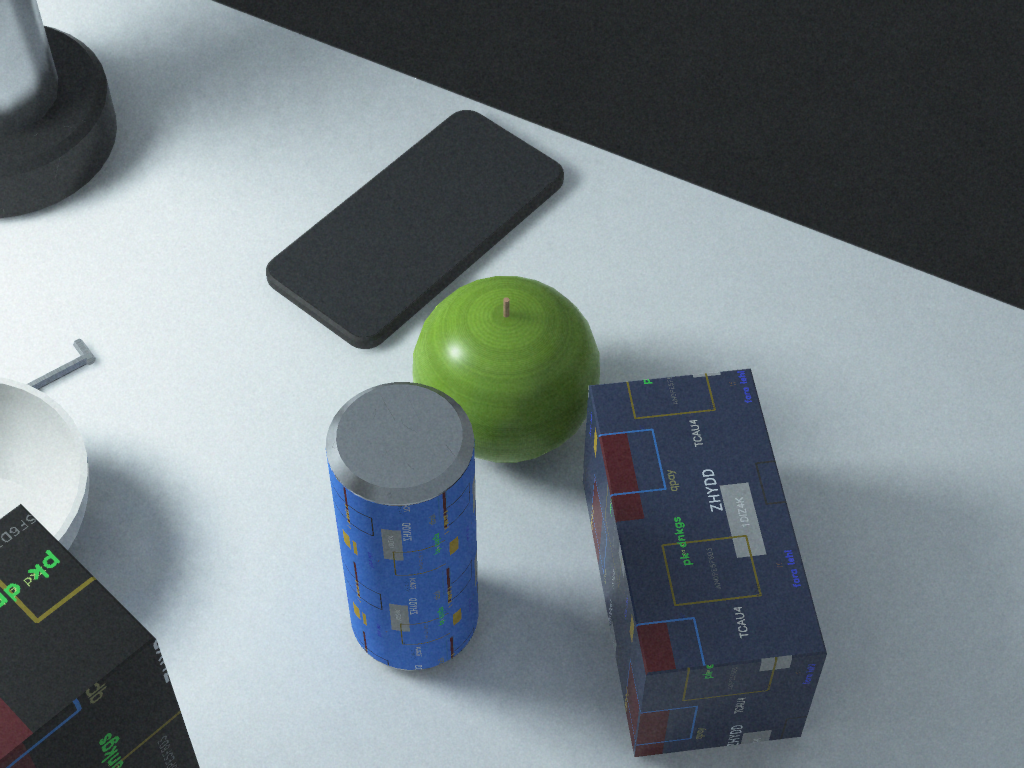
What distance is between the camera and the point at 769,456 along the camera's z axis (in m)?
0.690

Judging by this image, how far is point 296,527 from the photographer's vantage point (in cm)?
75.5

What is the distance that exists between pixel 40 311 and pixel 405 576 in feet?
0.903

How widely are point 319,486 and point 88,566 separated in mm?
104

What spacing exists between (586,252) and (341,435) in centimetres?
26.0

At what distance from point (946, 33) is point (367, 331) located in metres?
1.463

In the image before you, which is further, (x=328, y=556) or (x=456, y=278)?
(x=456, y=278)

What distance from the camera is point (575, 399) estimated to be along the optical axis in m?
0.734

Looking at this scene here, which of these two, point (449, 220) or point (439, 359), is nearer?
point (439, 359)

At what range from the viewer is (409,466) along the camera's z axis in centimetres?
61.3

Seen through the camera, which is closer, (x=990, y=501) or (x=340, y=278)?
(x=990, y=501)

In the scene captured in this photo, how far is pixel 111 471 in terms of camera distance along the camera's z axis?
772 mm

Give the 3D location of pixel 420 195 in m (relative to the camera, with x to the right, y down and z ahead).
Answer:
(-0.045, -0.093, 0.858)

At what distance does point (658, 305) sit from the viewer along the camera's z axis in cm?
82.8

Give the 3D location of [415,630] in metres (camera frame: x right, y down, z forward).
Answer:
(-0.038, 0.096, 0.682)

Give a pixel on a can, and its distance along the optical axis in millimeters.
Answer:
[406, 522], 618 millimeters

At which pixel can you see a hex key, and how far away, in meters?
(66,367), 0.800 meters

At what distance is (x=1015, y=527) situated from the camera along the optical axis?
0.756 meters

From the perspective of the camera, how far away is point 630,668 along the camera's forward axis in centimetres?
67.5
